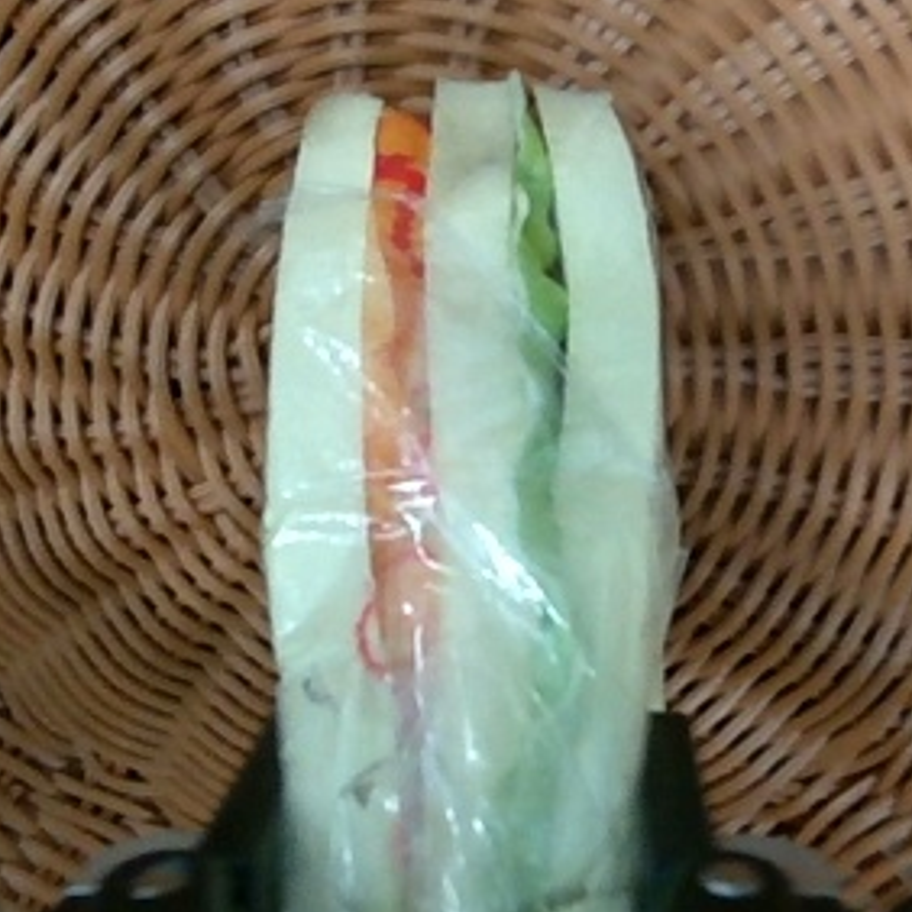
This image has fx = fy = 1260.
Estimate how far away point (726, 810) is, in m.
0.228
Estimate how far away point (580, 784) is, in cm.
14.1
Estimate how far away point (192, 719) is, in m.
0.232
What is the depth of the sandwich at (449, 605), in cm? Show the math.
True span ≈ 4.7 cm
Edges: (269, 598), (667, 615)
Span in the image = √((667 − 269)² + (615 − 598)²) = 398 px
Distance from the camera = focal length × true span ÷ span in the image = 1260 × 4.7 ÷ 398 = 14.9 cm
